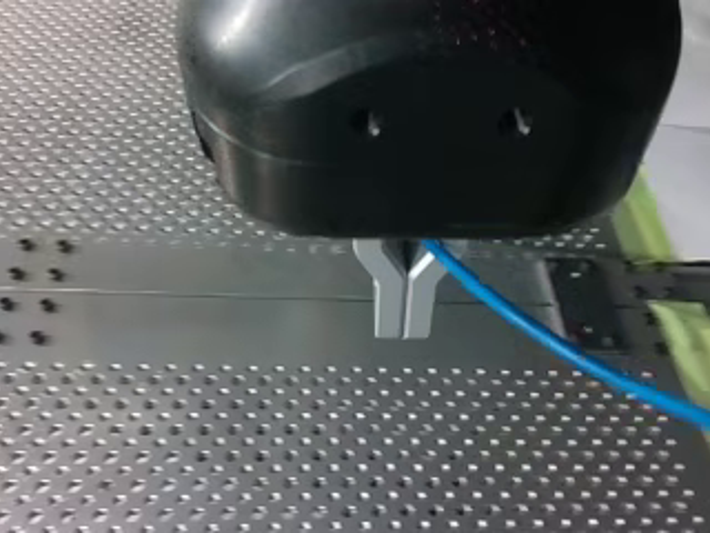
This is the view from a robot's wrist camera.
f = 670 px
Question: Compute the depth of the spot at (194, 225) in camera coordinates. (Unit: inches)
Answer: 23.4 in

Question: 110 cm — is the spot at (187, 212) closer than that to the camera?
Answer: yes

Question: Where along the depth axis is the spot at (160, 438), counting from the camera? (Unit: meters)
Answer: 0.466 m

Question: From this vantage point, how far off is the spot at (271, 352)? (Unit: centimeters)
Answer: 52.2 cm

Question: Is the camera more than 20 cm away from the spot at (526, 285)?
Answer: yes

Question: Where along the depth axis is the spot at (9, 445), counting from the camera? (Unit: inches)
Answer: 17.7 in

